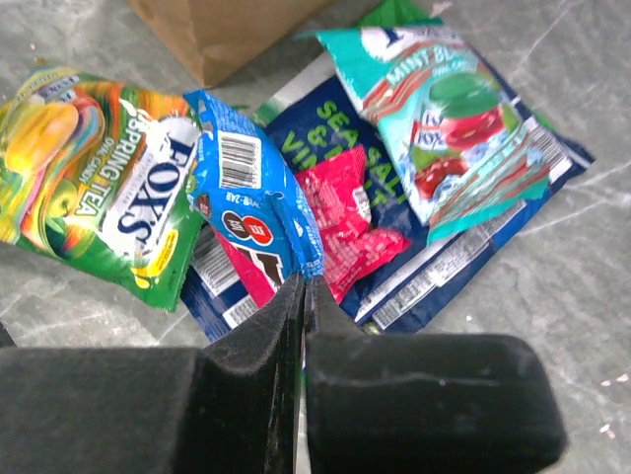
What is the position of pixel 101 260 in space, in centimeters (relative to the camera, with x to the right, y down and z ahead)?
(-12.9, 1.5, 22.4)

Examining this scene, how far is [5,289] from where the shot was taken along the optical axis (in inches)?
9.84

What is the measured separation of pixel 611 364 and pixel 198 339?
12.20 inches

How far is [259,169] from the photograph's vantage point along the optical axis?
7.45 inches

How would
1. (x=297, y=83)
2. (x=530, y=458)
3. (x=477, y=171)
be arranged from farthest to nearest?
(x=297, y=83) > (x=477, y=171) > (x=530, y=458)

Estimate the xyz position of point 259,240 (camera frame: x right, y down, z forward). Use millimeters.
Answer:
(-31, 3, 191)

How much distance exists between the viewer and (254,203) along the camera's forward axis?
0.183m

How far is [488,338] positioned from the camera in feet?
0.112

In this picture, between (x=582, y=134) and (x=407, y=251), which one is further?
(x=582, y=134)

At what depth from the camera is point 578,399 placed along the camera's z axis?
11.27 inches

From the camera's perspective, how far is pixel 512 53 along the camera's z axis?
1.133ft

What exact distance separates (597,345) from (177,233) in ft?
1.049

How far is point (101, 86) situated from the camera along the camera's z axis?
250 millimetres

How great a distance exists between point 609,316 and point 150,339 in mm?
345

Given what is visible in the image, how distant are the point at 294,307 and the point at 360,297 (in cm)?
13.4

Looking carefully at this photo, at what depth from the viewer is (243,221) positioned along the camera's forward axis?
0.612 ft

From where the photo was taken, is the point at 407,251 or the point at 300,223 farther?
the point at 407,251

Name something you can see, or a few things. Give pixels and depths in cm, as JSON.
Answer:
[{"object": "red packet", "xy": [350, 212], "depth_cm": 22.8}, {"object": "small blue packet", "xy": [246, 183], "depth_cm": 18.5}, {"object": "dark blue chip bag", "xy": [473, 257], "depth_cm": 26.8}]
